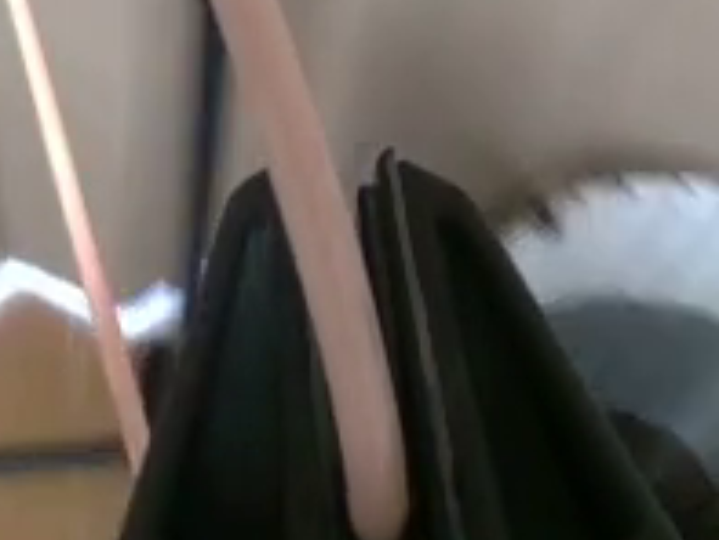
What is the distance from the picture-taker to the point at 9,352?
1.14 meters

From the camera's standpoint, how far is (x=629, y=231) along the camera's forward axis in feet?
2.79

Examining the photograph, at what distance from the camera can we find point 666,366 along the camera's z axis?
3.296 ft

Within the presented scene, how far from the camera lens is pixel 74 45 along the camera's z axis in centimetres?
92.0

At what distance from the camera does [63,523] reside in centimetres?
107.2

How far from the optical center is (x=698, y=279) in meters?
0.92

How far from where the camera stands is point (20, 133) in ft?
3.35
